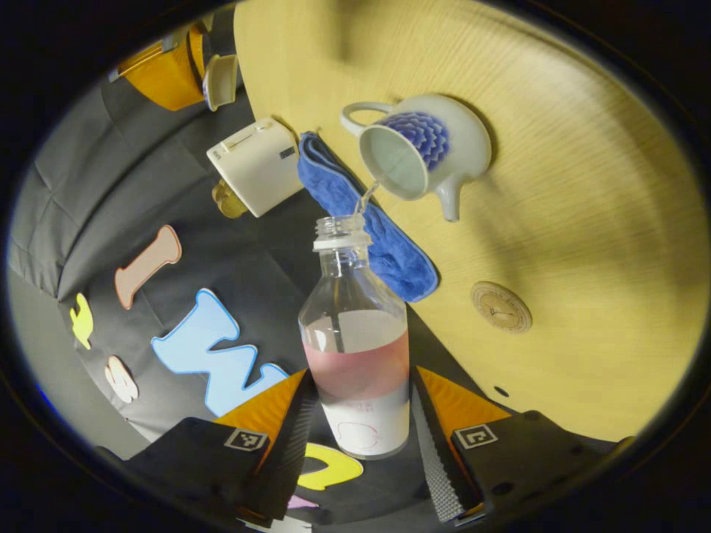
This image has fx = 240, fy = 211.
Work out how far the open teapot at pixel [423, 152] is from the camera's viewpoint. In centimeters, please.
The depth is 12.0 centimetres.
Is it the white toaster at pixel [257, 166] or the round wooden coaster at pixel [501, 307] that's farther from the camera?
the white toaster
If I'm looking through this camera, how far away is the blue cloth at pixel [372, 215]? In centimeters, please.
Estimated at 38.4 centimetres.
Who's farther from the camera here, the surface at [374, 163] or the surface at [205, 285]?
My answer is the surface at [205, 285].
Which is further off, the surface at [362, 235] or the surface at [190, 306]?
The surface at [190, 306].
The surface at [329, 245] and the surface at [453, 249]: which one is nearer to the camera?
Going with the surface at [329, 245].
Please report the distance between the lens and the surface at [432, 228]. In centimeters, please.
Somewhere near 29.7 centimetres.
Judging from the image, how far is the blue cloth at pixel [372, 215] from the white toaster at pixel [257, 166]? In centimeters, please.
That's roughly 27.0 centimetres.
